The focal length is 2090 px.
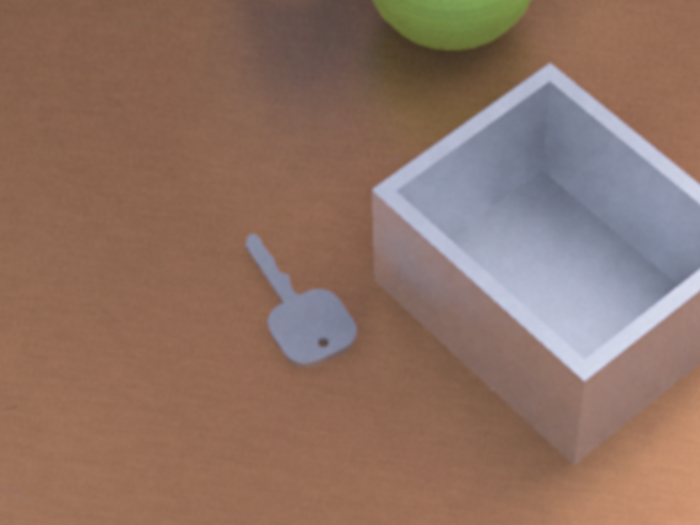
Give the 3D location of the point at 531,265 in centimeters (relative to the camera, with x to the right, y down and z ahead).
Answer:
(6.5, 0.1, 75.3)

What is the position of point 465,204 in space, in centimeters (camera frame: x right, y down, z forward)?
(4.1, -2.1, 75.2)

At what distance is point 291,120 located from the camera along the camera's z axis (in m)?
0.799

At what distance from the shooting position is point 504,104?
28.76 inches

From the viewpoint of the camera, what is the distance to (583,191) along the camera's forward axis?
2.502 ft

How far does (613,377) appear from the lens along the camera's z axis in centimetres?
68.0

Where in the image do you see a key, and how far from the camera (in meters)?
(304, 316), 0.742 meters

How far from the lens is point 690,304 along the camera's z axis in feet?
2.249

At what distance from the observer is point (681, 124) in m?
0.792

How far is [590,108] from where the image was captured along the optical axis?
2.390 feet

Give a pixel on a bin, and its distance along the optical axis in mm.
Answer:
[565,258], 754 mm

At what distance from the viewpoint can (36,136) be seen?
797mm
